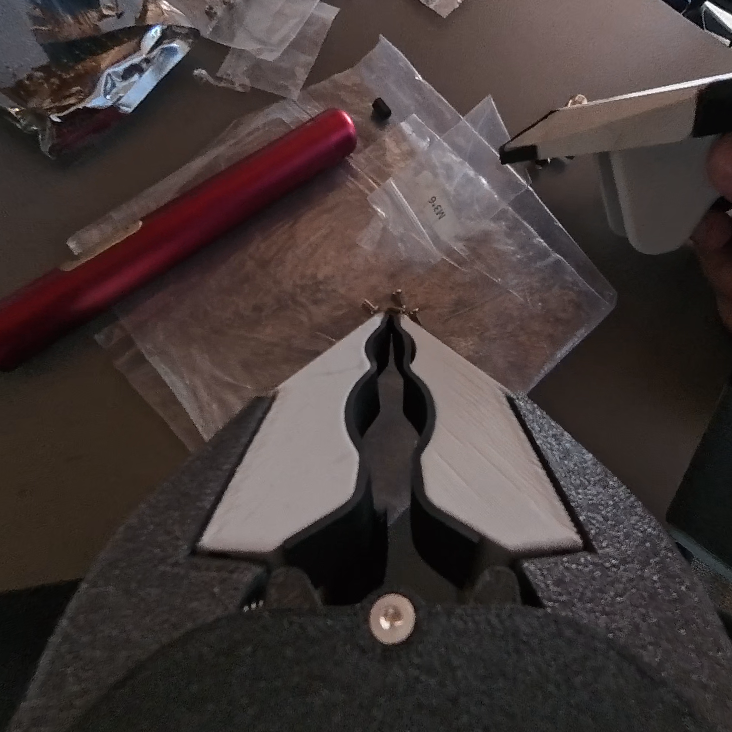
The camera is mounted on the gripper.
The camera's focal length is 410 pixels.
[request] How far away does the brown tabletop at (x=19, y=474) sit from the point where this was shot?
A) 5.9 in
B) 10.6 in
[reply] A) 5.9 in
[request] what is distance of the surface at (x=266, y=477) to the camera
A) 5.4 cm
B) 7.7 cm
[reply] B) 7.7 cm
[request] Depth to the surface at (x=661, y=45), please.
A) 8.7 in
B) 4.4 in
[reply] A) 8.7 in
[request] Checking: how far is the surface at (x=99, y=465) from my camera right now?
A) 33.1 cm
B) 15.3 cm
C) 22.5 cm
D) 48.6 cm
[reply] B) 15.3 cm
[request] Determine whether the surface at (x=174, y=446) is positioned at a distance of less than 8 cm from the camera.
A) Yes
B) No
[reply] B) No
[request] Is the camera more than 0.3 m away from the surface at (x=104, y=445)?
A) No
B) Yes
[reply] A) No
